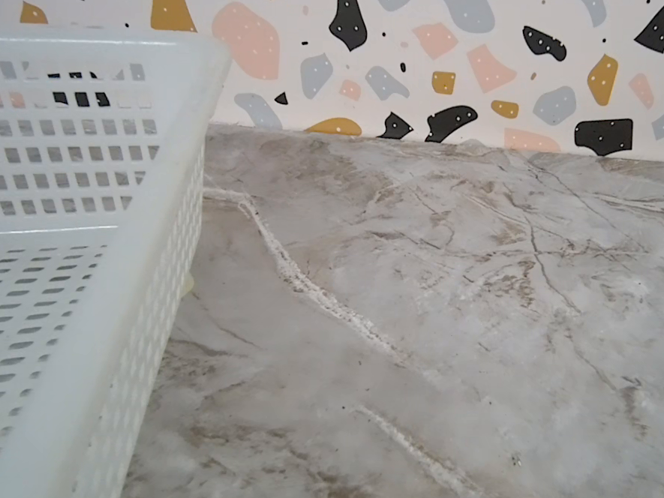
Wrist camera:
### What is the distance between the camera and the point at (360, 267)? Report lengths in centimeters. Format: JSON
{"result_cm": 31.4}

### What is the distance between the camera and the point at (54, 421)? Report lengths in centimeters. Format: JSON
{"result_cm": 13.3}

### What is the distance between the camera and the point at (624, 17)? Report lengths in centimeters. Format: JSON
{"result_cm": 38.7}

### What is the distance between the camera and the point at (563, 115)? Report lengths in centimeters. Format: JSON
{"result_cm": 44.0}

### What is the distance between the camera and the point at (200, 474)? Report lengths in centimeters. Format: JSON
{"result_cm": 22.0}

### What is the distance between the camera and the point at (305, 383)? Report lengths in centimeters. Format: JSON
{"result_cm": 24.9}

